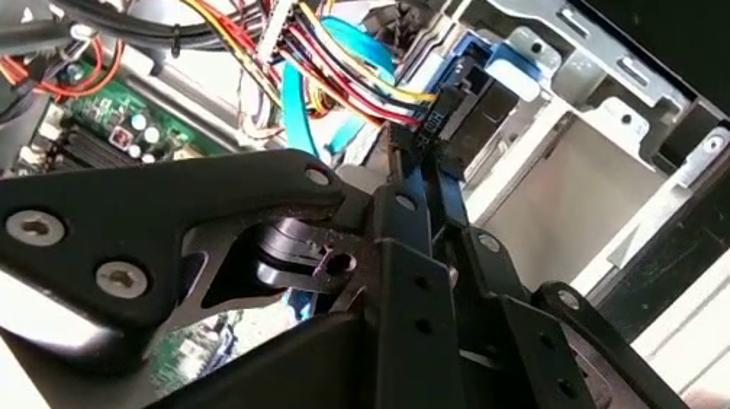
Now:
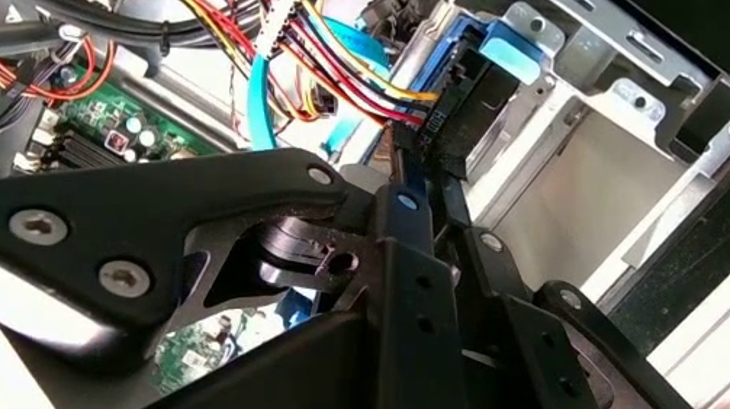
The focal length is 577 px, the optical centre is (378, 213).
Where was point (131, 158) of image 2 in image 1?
[135, 154]
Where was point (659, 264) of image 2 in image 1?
[641, 264]
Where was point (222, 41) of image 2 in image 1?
[231, 45]
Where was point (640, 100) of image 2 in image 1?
[627, 117]
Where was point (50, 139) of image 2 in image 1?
[55, 134]
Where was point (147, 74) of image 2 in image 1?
[152, 72]
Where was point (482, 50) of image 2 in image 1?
[487, 68]
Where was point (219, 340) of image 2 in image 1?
[217, 330]
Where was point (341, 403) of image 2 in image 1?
on the gripper
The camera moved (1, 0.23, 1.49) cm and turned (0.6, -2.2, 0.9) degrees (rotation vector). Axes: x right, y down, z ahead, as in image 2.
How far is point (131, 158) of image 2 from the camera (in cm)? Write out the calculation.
Same point in image 1: (135, 154)
Lens distortion: small
Without the rotation = (135, 154) rotated by (-0.6, 2.2, -0.9) degrees = (160, 165)
Shift in x = 160 − 131 = 29 px
Pixels from centre = 160 − 378 = -218 px
Depth = (focal length × move right − pixels from centre × move ahead) / shift = (577 × 1 − (-218) × 1.49) / 29 = (577 − (-324.82)) / 29 = 901.82 / 29 = 31.1 cm
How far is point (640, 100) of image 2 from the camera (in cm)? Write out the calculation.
Same point in image 1: (627, 117)
Lens distortion: small
Without the rotation = (627, 117) rotated by (-0.6, 2.2, -0.9) degrees = (652, 117)
Shift in y = 117 − 100 = 17 px
Pixels from centre = 117 − 213 = -96 px
Depth = (focal length × move down − pixels from centre × move ahead) / shift = (577 × 0.23 − (-96) × 1.49) / 17 = (132.71 − (-143.04)) / 17 = 275.75 / 17 = 16.2 cm
